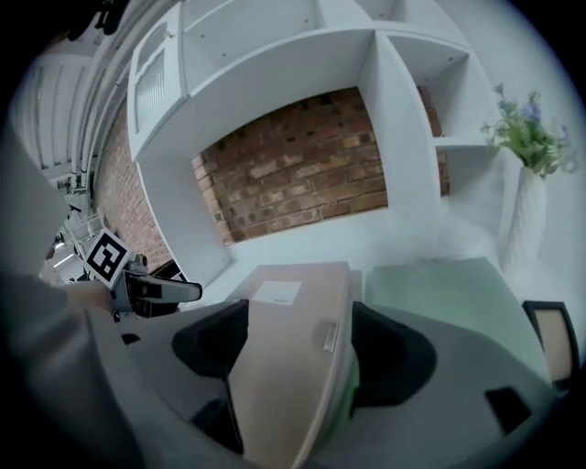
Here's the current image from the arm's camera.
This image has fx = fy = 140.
Q: Camera distance of the surface at (245, 268)?
A: 51 cm, roughly.
Q: If I'm looking through this camera, how far away is the surface at (345, 166)?
A: The surface at (345, 166) sits about 45 cm away.
Q: What is the depth value of the surface at (284, 131)?
A: Somewhere near 44 cm.
Q: From the viewpoint of this shot, is the surface at (212, 150) under 20 cm away? (Y/N)
A: N
Q: What's the z-distance of the surface at (193, 208) from the camera?
A: 47 cm.
